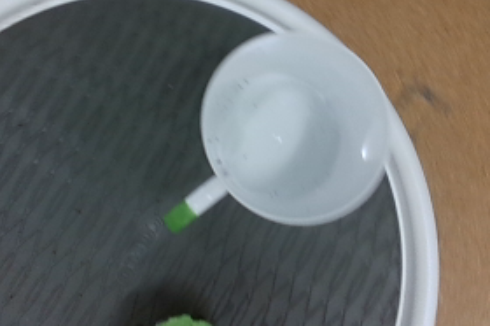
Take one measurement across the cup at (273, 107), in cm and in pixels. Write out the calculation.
Actual size: about 7.2 cm
Edge pixels: (271, 34), (278, 222)
Size in the image = sqrt((278 - 271)^2 + (222 - 34)^2) = 188 px
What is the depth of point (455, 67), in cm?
48.1
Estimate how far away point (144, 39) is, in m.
0.29
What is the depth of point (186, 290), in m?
0.28
